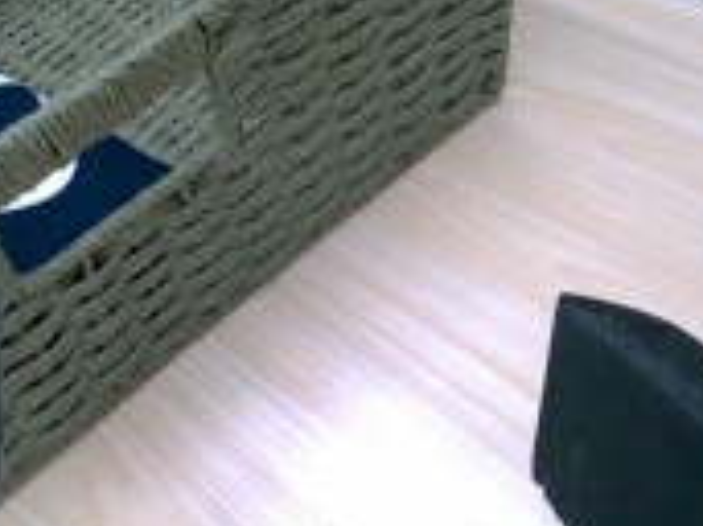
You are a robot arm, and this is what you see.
how far past the basket at x=302, y=59 is the surface at x=310, y=281, depth-wise
[cm] Use a full sentence. The depth of the surface at x=310, y=281 minus the depth of the basket at x=302, y=59 comes out to 4.8 cm.
how far is the surface at x=43, y=236 from the basket at x=302, y=59 in real life
[cm] Use a full sentence. Between the basket at x=302, y=59 and the surface at x=43, y=236, the distance is 10.4 cm.
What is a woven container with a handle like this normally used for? It is normally used for storing and carrying household items.
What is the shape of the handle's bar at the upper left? Long and rounded, like a rod
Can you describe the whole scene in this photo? A grey-green woven basket with a handle stands on a pale wood-grain surface, with something dark blue and white visible inside it. A dark, blocky object, probably part of the gripper, pokes in at the lower right. Bright light reflects off the surface near the bottom.
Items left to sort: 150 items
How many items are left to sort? There are 150 items left to sort.
How far from the camera would you say the surface at x=680, y=421 is, in cm? Use a full sentence. Seen from the camera, the surface at x=680, y=421 lies at a depth of 8.3 cm.
